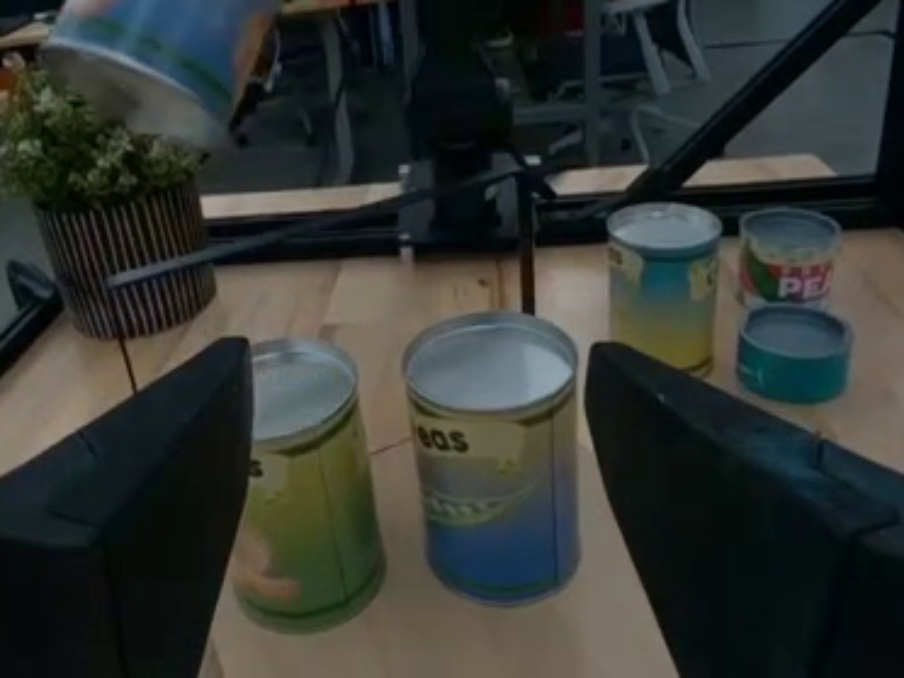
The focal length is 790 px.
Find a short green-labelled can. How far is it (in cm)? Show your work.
Position in the image: (307, 560)
Edge pixels: (306, 341), (306, 630)
Span in pixels = 630 - 341 = 289 px
True span: about 11.7 cm
Distance from the camera = focal length * true span / span in pixels = 790 * 11.7 / 289 = 32.0 cm
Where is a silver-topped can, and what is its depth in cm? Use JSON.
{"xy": [173, 1], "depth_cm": 24.3}
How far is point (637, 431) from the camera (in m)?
0.09
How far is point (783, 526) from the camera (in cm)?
6.7
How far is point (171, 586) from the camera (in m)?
0.07
